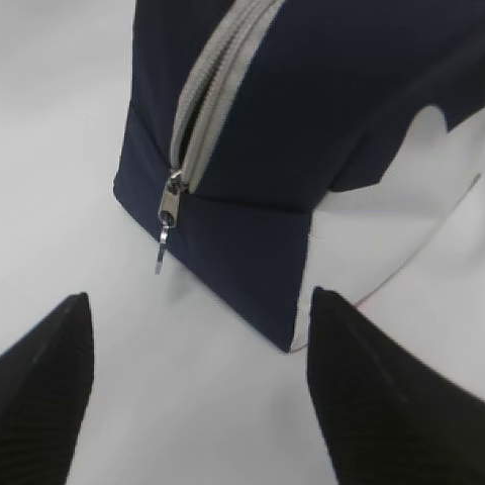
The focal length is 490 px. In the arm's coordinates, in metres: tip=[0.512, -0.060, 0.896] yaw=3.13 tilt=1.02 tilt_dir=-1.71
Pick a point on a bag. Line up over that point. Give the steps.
Bag: at (306, 138)
Going straight down, the gripper lands at: (140, 431)
Error right in the image: about 0.035 m
Error up in the image: about 0.065 m
Image right, in the arm's axes = (cos(yaw), sin(yaw)) = (cos(3.13), sin(3.13)) = (-1.000, 0.012)
Image up, in the arm's axes = (-sin(yaw), cos(yaw)) = (-0.012, -1.000)
Move = error right * image right + error up * image up = 0.035 * (-1.000, 0.012) + 0.065 * (-0.012, -1.000) = (-0.036, -0.065) m
New position = tip + move = (0.512, -0.060) + (-0.036, -0.065) = (0.476, -0.125) m
Distance to move = sqrt((-0.036)^2 + (-0.065)^2) = 0.074 m
Lined up already (within 0.02 m)? 0.074 >= 0.02, so no
